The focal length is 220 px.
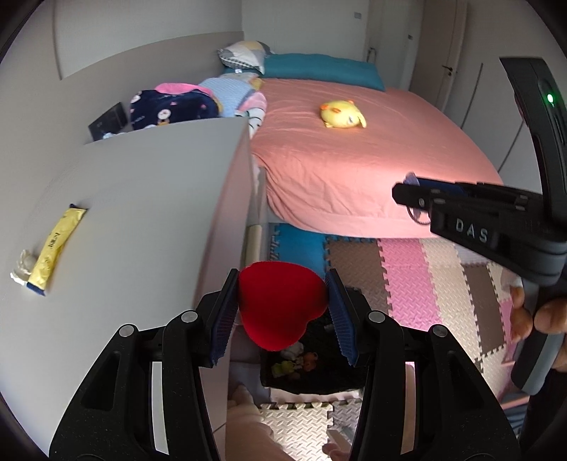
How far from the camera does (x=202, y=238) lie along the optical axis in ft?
0.670

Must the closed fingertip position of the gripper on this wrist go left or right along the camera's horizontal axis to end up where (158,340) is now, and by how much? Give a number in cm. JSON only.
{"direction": "left", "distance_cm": 4.8}

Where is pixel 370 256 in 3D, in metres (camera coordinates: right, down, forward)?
(0.436, 0.149, 1.045)

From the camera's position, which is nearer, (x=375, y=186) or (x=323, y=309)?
(x=323, y=309)

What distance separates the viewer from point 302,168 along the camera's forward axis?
80.2 cm

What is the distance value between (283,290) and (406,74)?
180.47 inches

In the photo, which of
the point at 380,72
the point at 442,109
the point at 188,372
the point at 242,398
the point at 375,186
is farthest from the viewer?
the point at 380,72

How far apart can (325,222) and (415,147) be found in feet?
1.951

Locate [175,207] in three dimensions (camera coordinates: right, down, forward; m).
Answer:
(-0.125, -0.023, 0.229)

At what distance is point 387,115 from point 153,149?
4.264 ft

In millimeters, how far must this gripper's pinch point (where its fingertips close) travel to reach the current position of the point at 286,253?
943

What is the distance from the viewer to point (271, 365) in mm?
693

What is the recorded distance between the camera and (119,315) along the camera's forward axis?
14.6 cm

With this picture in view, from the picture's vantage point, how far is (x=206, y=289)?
0.192 meters

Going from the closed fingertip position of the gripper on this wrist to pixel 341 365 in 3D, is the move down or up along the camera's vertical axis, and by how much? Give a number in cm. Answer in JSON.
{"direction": "down", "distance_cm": 47.7}

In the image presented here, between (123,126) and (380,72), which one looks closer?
(123,126)

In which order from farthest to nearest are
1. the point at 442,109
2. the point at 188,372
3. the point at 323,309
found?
the point at 442,109 → the point at 323,309 → the point at 188,372

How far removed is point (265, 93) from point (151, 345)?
4.969 feet

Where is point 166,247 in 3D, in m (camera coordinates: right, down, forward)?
(-0.117, 0.020, 0.195)

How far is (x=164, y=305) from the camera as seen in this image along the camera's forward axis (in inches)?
6.23

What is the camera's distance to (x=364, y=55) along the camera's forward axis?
6.864 ft

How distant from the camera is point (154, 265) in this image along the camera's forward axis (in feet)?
0.596

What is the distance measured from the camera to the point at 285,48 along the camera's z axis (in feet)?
6.826

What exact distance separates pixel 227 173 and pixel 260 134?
2.226 ft

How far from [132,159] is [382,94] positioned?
185.9 centimetres

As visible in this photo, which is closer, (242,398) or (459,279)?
(242,398)

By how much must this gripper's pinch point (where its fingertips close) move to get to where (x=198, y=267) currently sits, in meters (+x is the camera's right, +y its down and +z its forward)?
(-0.076, 0.002, 0.054)
